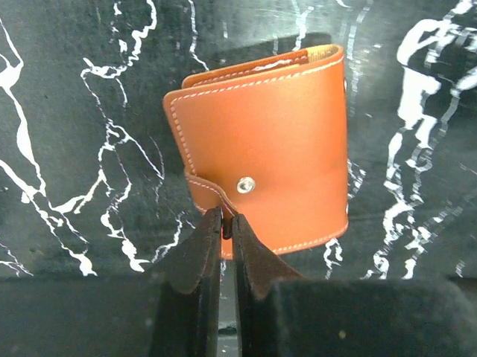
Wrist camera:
<question>How wide does the hand have to open to take the wallet? Use cm.</question>
<answer>7.9 cm.</answer>
<question>What's the depth to the wallet? Use cm.</question>
<answer>13.3 cm.</answer>
